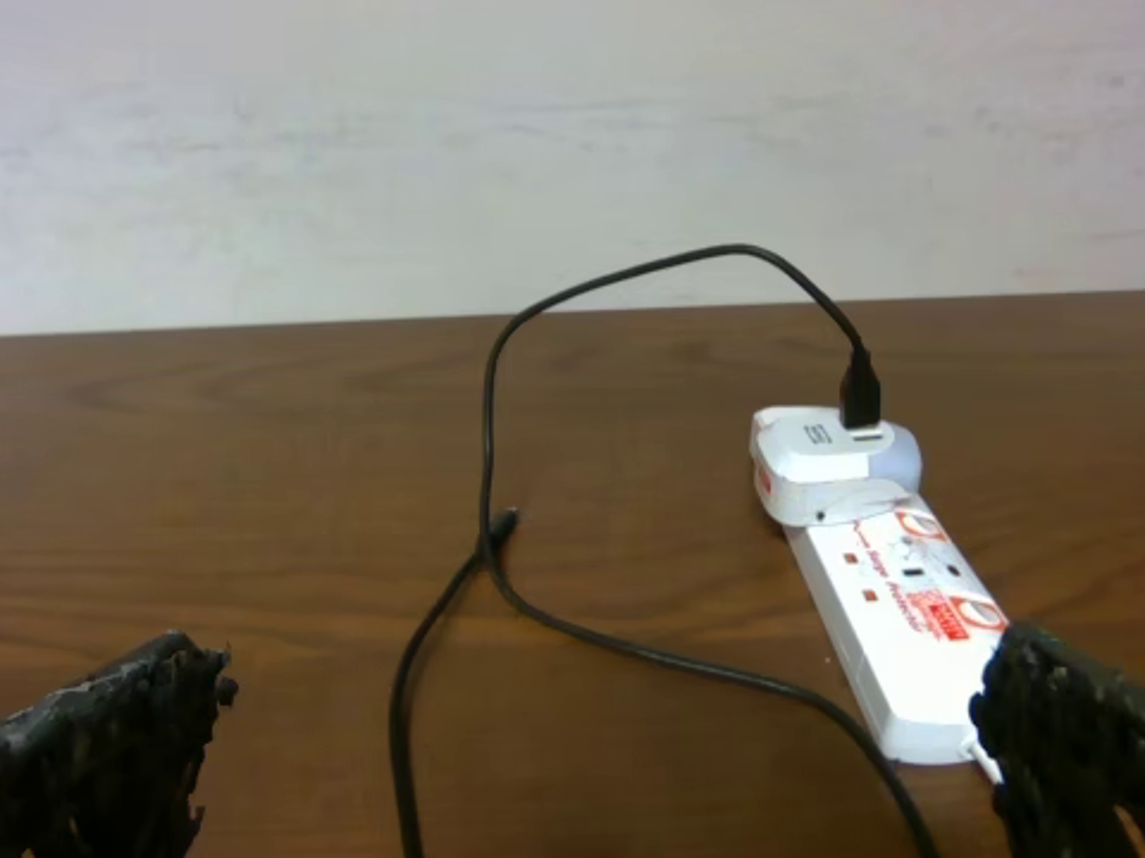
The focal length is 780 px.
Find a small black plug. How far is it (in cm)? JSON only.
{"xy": [862, 384], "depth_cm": 34.2}
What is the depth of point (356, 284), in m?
0.61
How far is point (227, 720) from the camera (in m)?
0.30
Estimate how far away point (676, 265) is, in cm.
61.4
